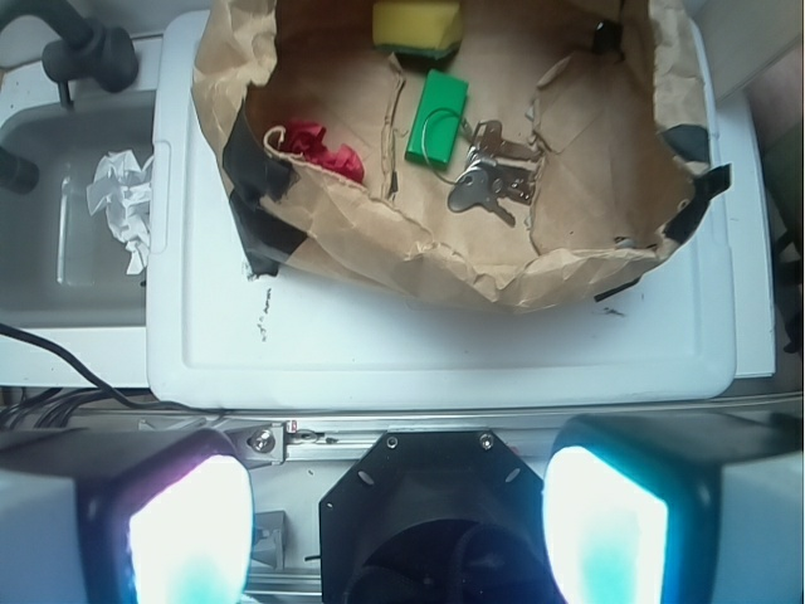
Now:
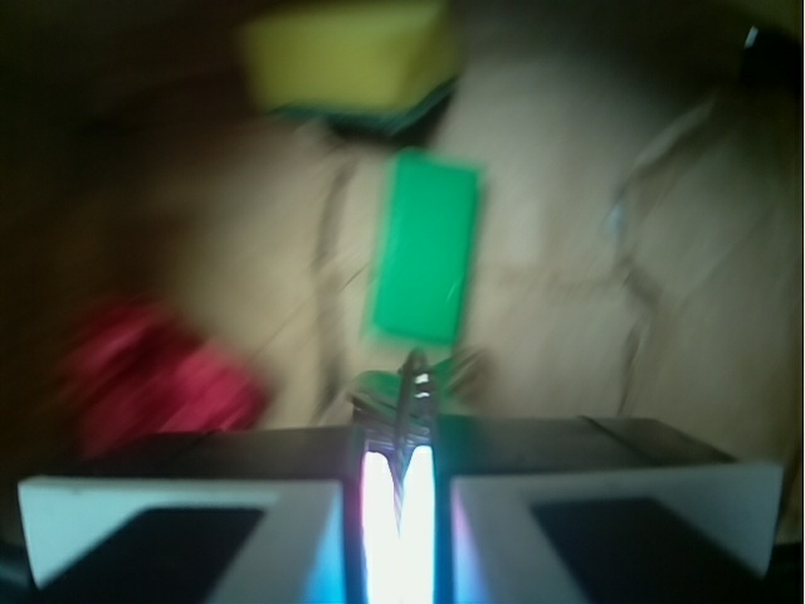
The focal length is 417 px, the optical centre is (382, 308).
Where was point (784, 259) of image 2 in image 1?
[609, 132]
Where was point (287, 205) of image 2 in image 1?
[372, 96]
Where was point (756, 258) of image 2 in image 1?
[596, 132]
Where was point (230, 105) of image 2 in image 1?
[346, 43]
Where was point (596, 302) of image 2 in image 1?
[521, 150]
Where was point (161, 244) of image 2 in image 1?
[302, 112]
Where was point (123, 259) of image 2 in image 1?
[279, 119]
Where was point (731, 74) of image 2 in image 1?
[587, 47]
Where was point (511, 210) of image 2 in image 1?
[482, 106]
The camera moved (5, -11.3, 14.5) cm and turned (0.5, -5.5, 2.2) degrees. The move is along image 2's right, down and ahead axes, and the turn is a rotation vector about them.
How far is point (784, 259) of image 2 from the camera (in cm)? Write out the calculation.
Match in image 1: (609, 132)
Lens distortion: too large to triangulate
Estimated depth ≈ 12.4 cm
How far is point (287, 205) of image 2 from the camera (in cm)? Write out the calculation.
Match in image 1: (372, 96)
Lens distortion: small
Without the rotation = (372, 96) rotated by (-0.5, 5.5, -2.2) degrees = (404, 100)
Parallax in x = 404 - 287 = 117 px
Pixels from centre = 404 - 382 = 22 px
Depth = (focal length · move right - pixels from centre · move ahead) / parallax = (417 · 5 - 22 · 14.5) / 117 = (2085 - 319) / 117 = 1766 / 117 = 15.1 cm
